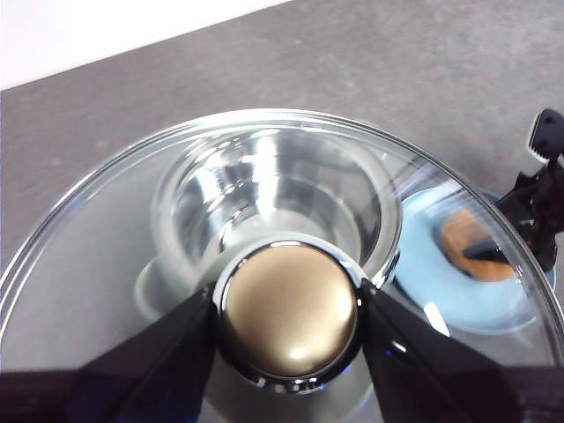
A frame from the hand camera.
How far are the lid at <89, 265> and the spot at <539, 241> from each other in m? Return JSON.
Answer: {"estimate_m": 0.52}
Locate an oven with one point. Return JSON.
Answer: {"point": null}
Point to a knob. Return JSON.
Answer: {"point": [291, 308]}
